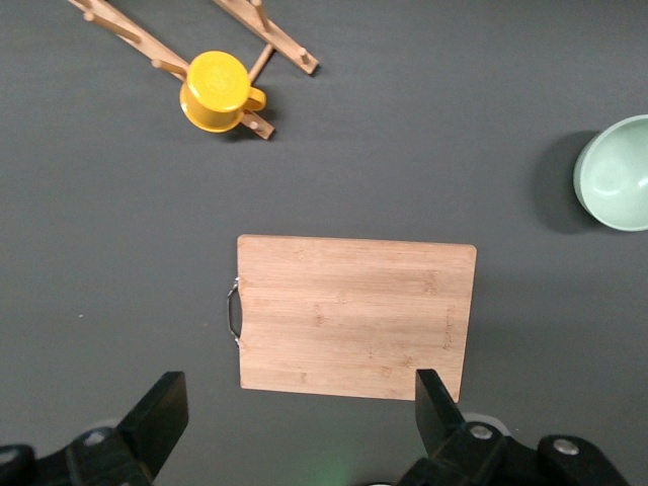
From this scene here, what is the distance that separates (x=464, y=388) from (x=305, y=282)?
0.289 m

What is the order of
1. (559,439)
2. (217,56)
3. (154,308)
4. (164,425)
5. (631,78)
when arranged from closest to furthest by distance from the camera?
(559,439) → (164,425) → (217,56) → (631,78) → (154,308)

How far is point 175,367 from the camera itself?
612mm

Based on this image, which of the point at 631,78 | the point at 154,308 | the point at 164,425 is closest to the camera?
the point at 164,425

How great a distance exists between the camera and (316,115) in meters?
0.522

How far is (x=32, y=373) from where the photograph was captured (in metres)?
0.630

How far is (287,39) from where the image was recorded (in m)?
0.482

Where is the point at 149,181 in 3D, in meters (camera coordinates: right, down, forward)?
(-0.252, -0.093, 0.554)

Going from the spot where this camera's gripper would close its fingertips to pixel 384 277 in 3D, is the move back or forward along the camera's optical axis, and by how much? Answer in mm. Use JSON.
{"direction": "forward", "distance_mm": 387}

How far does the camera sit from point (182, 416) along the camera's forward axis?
0.478ft

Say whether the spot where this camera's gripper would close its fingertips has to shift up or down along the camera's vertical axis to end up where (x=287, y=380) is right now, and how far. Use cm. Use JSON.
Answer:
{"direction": "down", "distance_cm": 14.0}

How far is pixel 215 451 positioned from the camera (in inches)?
25.20

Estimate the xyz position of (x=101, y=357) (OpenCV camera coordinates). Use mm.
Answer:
(-357, 175, 617)

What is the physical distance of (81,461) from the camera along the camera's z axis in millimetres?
95

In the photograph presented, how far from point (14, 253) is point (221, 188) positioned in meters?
0.339

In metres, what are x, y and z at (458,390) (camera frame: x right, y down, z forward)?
(0.195, 0.213, 0.581)

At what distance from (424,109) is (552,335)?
1.214ft

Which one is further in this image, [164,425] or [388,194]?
[388,194]

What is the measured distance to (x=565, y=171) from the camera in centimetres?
51.7

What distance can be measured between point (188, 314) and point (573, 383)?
58.4cm

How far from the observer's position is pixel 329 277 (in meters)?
0.557

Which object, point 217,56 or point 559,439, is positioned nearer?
point 559,439

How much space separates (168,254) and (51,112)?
0.827 feet

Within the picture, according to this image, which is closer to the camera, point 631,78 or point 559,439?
point 559,439

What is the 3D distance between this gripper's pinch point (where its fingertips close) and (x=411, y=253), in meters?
0.402

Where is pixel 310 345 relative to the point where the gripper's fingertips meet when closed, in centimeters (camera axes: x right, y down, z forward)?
(-1.5, 8.4, 41.7)

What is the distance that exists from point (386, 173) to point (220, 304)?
1.009 ft
